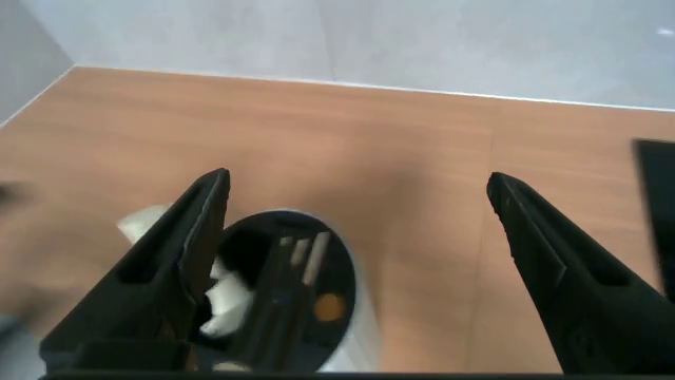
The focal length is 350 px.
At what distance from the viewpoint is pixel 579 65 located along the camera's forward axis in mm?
560

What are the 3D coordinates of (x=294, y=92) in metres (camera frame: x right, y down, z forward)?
(-0.094, -0.219, 0.785)

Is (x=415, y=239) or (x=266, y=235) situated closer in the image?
(x=266, y=235)

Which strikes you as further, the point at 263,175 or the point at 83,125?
the point at 83,125

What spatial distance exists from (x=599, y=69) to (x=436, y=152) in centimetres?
29.0

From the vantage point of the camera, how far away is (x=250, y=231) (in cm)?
30.7

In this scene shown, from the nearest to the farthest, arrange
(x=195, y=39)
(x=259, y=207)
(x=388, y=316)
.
1. (x=388, y=316)
2. (x=259, y=207)
3. (x=195, y=39)

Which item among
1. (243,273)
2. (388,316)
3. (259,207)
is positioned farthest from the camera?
(259,207)

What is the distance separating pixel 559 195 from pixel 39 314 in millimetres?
820

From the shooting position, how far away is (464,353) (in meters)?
0.405

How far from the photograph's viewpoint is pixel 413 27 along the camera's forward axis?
1.952ft

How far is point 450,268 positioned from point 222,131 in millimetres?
538

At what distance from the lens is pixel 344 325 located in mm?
248

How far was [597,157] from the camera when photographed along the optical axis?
55.1 centimetres

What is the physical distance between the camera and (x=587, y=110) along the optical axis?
0.614 meters

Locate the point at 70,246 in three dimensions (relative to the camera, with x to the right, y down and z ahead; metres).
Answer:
(-0.472, 0.104, 0.605)

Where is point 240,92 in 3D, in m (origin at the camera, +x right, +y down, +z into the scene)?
(-0.228, -0.230, 0.824)

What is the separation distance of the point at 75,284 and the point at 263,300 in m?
0.467

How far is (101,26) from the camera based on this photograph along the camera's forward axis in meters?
0.839

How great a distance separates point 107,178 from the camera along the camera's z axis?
2.310 ft

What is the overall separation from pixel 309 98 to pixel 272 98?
9.0 cm

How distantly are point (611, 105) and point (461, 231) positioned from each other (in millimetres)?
374
